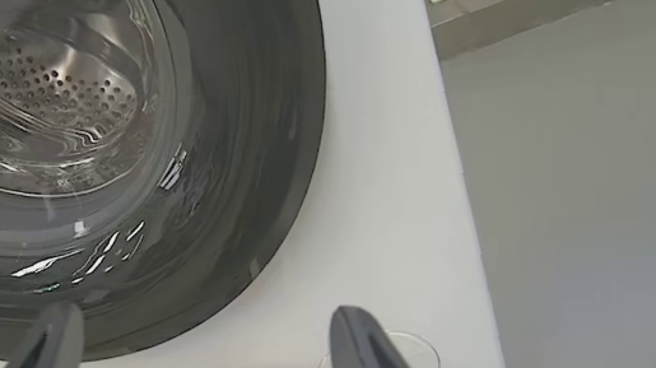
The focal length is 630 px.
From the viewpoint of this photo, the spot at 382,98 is 43.0 centimetres away.
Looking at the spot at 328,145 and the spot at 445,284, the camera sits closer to the spot at 328,145.
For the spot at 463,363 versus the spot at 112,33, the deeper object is the spot at 463,363.
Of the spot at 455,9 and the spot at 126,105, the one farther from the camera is the spot at 455,9.
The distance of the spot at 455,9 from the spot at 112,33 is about 85.4 centimetres.
